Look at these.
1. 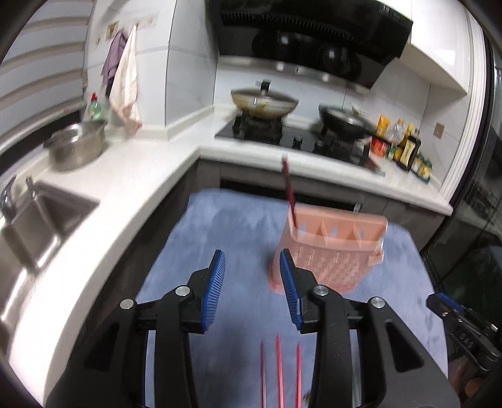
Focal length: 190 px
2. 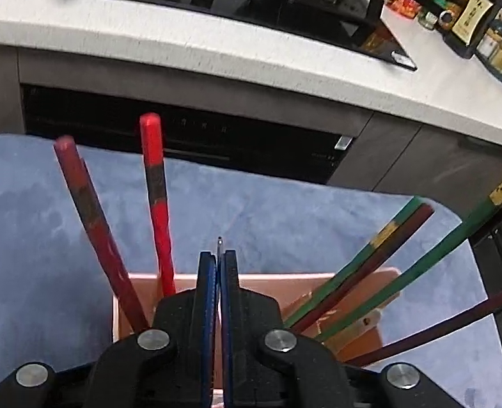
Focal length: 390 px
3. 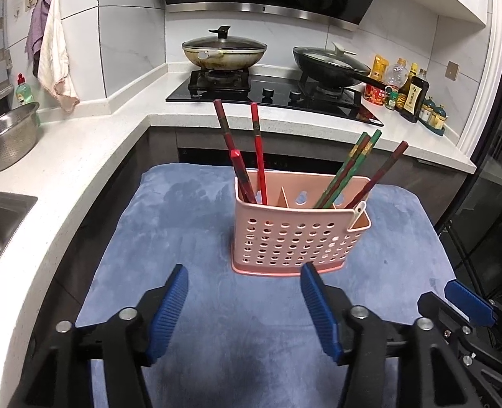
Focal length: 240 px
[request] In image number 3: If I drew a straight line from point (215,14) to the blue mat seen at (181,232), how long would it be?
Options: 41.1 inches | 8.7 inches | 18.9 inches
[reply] 41.1 inches
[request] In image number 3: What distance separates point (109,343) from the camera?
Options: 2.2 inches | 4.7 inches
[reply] 2.2 inches
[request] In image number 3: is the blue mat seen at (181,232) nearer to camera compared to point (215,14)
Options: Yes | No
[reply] Yes
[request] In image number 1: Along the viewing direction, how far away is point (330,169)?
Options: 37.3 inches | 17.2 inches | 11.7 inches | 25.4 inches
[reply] 25.4 inches
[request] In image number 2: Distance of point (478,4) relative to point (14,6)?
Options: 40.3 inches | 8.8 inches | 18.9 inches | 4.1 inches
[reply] 40.3 inches
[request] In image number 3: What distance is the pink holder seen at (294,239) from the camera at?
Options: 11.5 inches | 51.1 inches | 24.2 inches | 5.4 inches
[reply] 11.5 inches
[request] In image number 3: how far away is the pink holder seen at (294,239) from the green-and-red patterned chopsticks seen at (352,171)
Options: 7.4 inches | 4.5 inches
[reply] 4.5 inches
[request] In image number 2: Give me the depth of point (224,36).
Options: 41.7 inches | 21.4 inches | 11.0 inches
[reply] 21.4 inches
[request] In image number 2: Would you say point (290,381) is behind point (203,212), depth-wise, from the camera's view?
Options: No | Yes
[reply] No
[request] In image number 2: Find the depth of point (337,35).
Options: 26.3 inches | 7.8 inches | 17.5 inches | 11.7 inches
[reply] 26.3 inches
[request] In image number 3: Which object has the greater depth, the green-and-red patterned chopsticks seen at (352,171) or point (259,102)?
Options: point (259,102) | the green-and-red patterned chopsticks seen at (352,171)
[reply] point (259,102)
